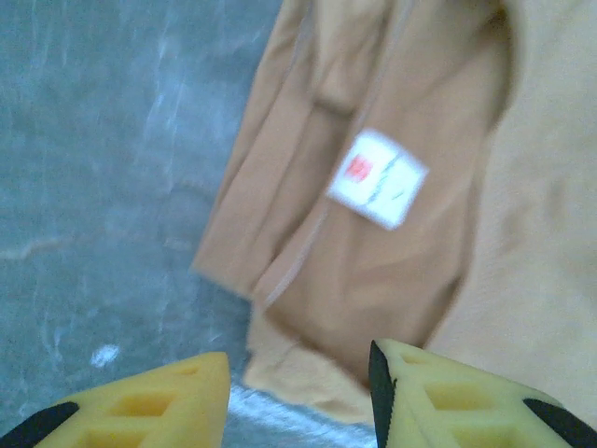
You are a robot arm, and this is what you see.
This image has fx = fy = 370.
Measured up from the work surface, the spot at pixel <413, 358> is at 10cm.
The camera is 17cm above the work surface.
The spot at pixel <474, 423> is 12cm above the work surface.
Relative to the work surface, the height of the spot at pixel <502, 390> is 11cm.
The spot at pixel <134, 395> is 10cm above the work surface.
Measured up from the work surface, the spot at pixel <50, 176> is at 0cm.
